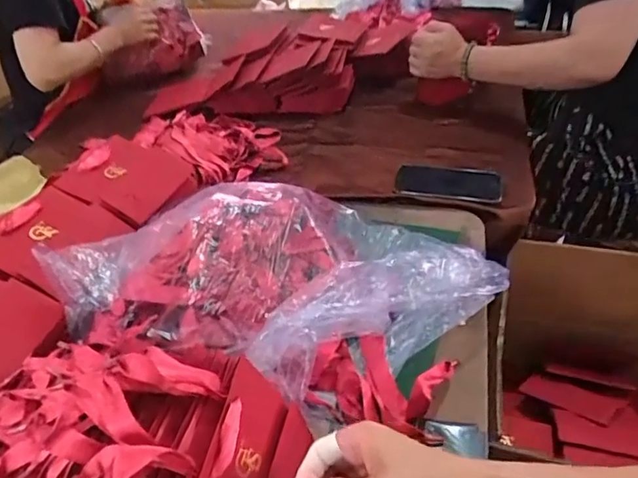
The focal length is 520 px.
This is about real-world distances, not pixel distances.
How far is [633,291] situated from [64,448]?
0.826 metres

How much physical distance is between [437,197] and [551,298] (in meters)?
0.294

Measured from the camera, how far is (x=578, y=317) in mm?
882

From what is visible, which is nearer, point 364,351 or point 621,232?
point 364,351

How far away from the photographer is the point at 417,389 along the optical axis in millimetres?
510

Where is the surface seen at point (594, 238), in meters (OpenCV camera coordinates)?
(0.510, -0.002, 0.962)

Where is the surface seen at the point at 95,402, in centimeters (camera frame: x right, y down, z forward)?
(-17.7, 13.0, 41.3)

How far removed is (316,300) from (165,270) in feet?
0.667

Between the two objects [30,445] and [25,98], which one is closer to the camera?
[30,445]

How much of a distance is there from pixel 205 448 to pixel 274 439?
7.0 cm

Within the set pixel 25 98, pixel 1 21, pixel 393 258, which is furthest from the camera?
pixel 25 98

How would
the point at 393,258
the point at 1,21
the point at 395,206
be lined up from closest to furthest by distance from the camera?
1. the point at 393,258
2. the point at 395,206
3. the point at 1,21

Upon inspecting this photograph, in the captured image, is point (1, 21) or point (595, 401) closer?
point (595, 401)

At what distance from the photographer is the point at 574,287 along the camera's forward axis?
85.4cm

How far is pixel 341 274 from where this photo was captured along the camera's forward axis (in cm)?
50.7

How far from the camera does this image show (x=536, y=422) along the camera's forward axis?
2.669 feet

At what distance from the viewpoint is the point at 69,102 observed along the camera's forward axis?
1.153 m

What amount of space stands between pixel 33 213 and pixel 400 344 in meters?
0.490

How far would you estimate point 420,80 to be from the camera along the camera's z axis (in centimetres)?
99.8

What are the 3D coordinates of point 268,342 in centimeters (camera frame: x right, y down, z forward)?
(-4.7, 9.6, 48.4)

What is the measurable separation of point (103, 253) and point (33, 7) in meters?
0.761

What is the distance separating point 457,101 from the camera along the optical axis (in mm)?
973

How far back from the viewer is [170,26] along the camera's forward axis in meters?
1.224
